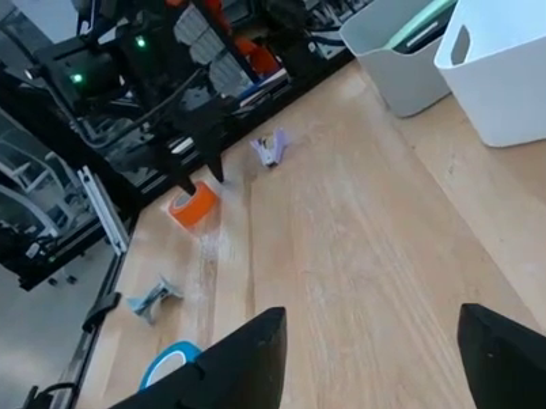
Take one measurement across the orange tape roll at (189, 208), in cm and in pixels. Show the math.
Actual size ≈ 5.9 cm
Opposite edges: (176, 219), (208, 188)
Size in the image = √((208 - 176)² + (219 - 188)²) = 45 px
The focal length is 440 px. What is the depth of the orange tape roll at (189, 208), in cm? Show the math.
Depth = focal length × actual size / size in the image = 440 × 5.9 / 45 = 57.7 cm
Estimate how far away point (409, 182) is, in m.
0.39
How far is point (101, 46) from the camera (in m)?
0.48
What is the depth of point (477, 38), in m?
0.37
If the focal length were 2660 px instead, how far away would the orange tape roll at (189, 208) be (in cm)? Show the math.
Depth = focal length × actual size / size in the image = 2660 × 5.9 / 45 = 348.8 cm
